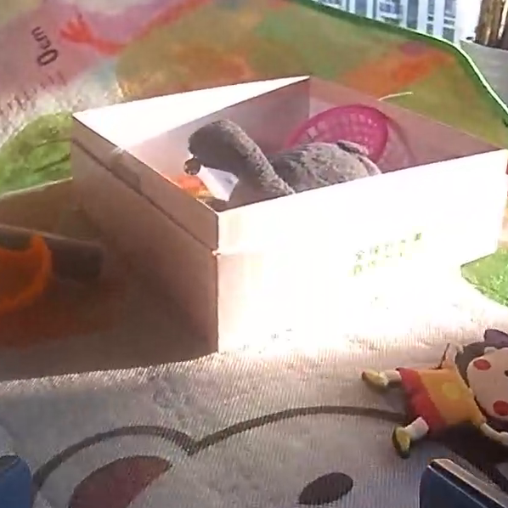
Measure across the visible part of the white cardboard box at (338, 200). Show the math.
Actual span ~ 23.9 cm
Opposite edges: (105, 236), (507, 174)
Span in pixels = sqrt((507 - 105)**2 + (236 - 174)**2) = 407 px
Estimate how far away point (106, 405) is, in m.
0.27
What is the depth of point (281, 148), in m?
0.48
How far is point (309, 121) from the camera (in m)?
0.46
